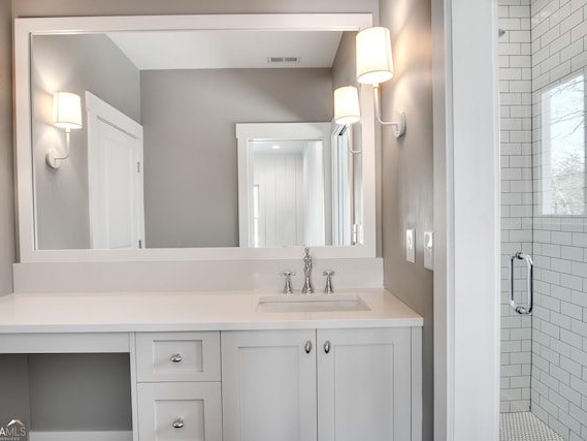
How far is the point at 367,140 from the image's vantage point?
1824 millimetres

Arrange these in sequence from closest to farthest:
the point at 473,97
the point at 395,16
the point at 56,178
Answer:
the point at 473,97
the point at 395,16
the point at 56,178

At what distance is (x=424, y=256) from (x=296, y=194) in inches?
30.3

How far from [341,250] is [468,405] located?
2.93 feet

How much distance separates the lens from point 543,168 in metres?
2.05

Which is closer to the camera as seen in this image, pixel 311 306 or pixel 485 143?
pixel 485 143

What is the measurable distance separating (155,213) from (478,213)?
4.88ft

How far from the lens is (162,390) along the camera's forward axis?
51.7 inches

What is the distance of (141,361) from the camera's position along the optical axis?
131cm

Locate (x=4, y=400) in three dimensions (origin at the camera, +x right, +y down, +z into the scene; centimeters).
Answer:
(-137, 85, 170)

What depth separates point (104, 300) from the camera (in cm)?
168

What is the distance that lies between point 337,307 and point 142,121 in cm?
137

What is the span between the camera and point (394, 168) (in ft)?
5.28

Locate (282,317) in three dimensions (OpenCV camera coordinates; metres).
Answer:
(-0.04, 0.36, 1.33)

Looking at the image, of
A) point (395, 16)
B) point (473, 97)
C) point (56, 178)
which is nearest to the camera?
point (473, 97)

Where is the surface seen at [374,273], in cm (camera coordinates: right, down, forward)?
(41, 27, 183)

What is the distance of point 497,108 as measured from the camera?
1.09m

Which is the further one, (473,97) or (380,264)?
(380,264)

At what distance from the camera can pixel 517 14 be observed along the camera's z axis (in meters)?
2.10

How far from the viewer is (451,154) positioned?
1092 millimetres

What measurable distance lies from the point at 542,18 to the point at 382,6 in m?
1.02

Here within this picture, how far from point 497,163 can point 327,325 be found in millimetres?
772
